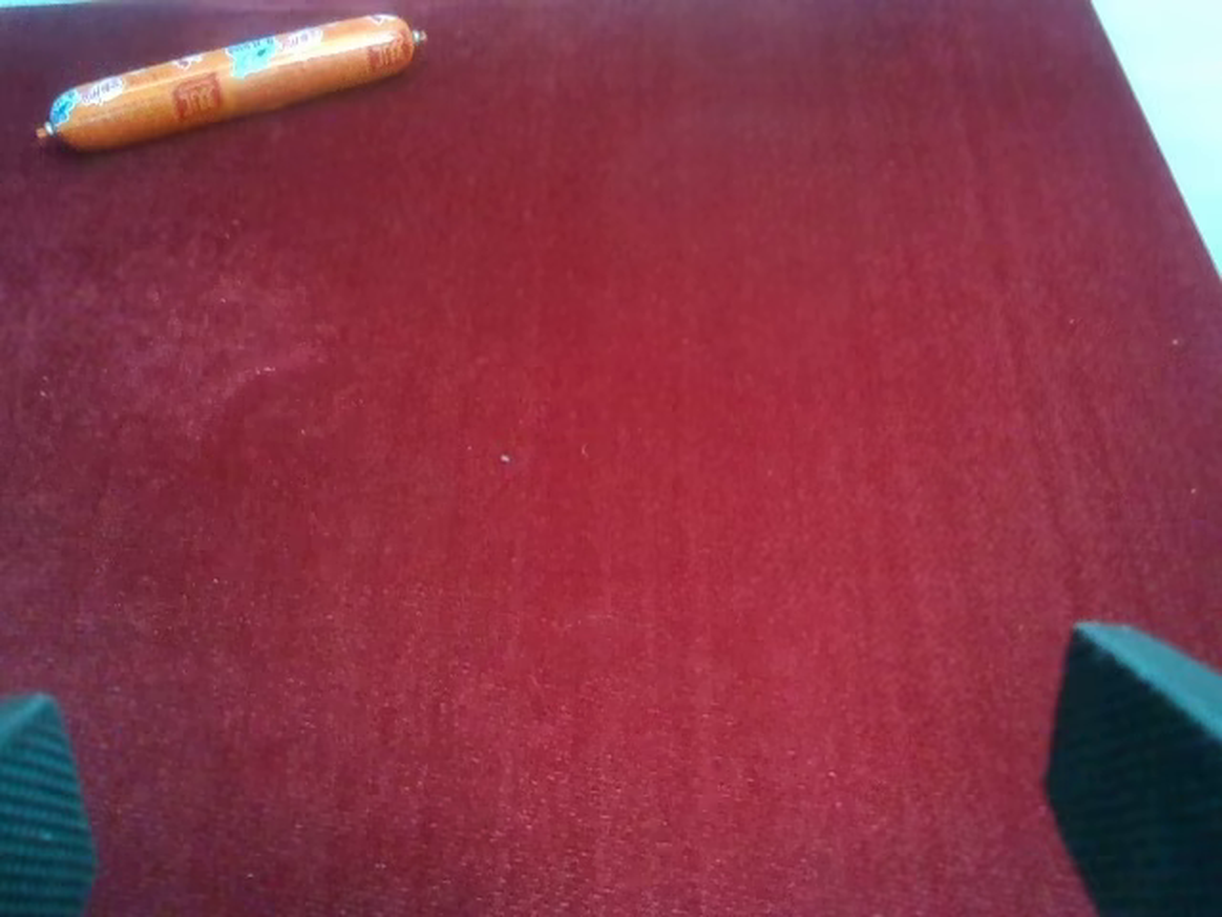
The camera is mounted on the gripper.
**Question:** Does a 3 inches opening suffice to grasp the sausage across its width? Return a boolean.
**Answer:** True

**Question:** How far away from the viewer does the sausage sit? In inches, please.
**Answer:** 21.4 inches

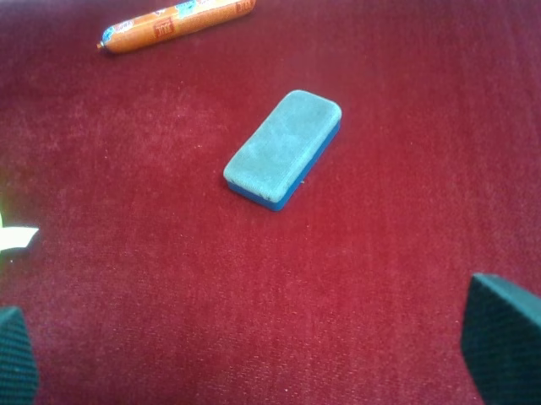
**Question:** Does a 4 inches opening suffice to grasp the board eraser across its width? Return a boolean.
**Answer:** True

**Question:** How far away from the viewer does the board eraser sit? In inches, please.
**Answer:** 17.0 inches

